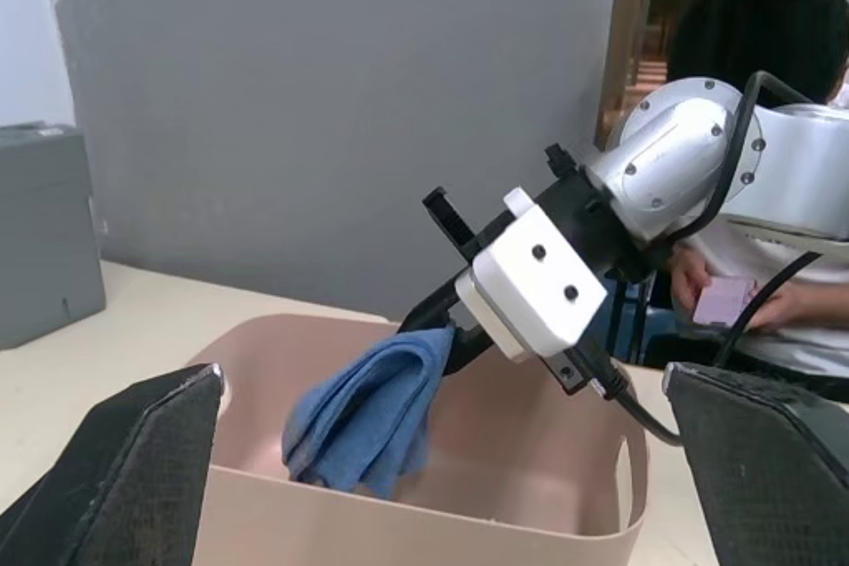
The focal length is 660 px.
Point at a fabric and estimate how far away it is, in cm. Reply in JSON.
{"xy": [355, 430], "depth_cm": 31.3}
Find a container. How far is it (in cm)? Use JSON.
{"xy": [494, 558], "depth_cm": 25.3}
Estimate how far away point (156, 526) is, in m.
0.07
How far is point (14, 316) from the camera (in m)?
0.57
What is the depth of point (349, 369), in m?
0.30
